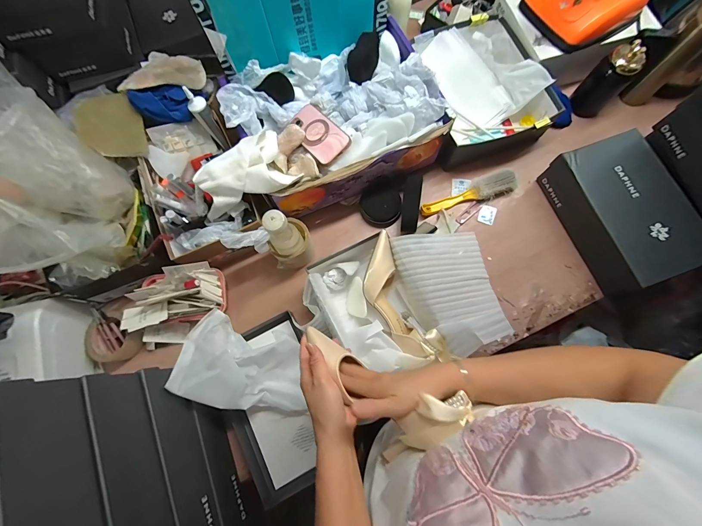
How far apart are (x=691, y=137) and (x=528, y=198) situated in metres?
0.28

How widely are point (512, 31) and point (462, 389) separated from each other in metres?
0.81

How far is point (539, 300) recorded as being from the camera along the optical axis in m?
0.64

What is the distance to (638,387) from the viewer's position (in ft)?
0.96

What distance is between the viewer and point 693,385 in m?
0.23

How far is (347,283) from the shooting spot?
2.120 feet

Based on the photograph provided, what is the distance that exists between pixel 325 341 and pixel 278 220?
21.6 cm

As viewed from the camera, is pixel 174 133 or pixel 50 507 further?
pixel 174 133

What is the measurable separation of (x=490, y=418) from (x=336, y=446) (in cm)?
18.7

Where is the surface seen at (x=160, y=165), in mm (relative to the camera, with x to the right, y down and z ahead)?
(-416, -212, 672)

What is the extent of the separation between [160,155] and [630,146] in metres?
0.98

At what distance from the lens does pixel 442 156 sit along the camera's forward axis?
72.2 cm

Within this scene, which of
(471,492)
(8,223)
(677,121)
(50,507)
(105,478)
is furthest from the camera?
(677,121)

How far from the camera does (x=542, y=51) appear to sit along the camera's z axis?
68.2cm

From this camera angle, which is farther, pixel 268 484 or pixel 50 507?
pixel 268 484

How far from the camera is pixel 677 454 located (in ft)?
0.61

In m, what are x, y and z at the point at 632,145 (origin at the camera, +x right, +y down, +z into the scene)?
(0.572, -0.239, 0.625)

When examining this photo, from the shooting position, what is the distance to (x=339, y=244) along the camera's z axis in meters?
0.71

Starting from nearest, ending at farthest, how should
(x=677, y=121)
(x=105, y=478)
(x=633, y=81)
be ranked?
(x=105, y=478) < (x=677, y=121) < (x=633, y=81)

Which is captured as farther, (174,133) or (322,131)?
(174,133)

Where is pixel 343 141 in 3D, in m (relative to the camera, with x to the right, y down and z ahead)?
(-0.013, -0.231, 0.582)

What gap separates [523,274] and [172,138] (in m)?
0.82

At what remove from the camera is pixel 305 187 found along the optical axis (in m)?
0.58
